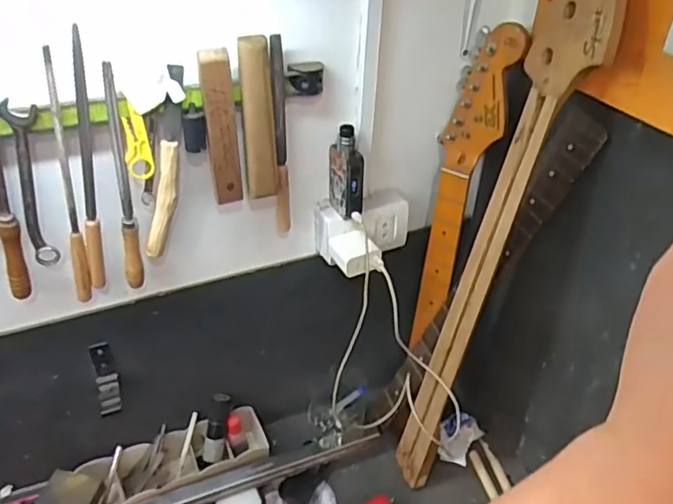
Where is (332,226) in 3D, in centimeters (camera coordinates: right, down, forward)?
(-0.5, -3.4, 75.4)

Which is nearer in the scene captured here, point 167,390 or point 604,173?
point 604,173

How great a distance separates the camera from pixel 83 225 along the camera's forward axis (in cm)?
61.1

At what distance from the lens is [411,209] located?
842mm

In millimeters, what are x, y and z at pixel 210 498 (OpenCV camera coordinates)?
(-186, 363, 829)

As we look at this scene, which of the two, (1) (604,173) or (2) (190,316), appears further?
(2) (190,316)

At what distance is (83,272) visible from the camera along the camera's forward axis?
2.115ft

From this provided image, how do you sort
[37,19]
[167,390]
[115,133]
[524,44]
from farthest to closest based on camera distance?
[167,390], [524,44], [115,133], [37,19]

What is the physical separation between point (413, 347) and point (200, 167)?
41.6 cm

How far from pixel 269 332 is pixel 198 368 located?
119mm

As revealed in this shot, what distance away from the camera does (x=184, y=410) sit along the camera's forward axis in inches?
34.26

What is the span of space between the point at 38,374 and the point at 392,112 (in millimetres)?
575

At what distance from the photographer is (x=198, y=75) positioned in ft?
1.90

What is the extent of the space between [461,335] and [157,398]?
455mm

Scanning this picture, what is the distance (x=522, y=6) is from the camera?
2.313ft

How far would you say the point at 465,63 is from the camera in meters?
0.74

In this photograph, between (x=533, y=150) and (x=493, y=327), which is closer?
(x=533, y=150)

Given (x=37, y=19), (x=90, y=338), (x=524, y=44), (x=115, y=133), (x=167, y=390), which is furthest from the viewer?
(x=167, y=390)

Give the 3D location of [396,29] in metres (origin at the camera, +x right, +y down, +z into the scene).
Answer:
(0.073, -0.270, 0.683)

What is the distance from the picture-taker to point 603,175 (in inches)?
24.70

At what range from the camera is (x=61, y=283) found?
2.147 feet

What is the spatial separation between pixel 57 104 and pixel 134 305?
292 mm

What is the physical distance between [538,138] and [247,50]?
1.041 ft
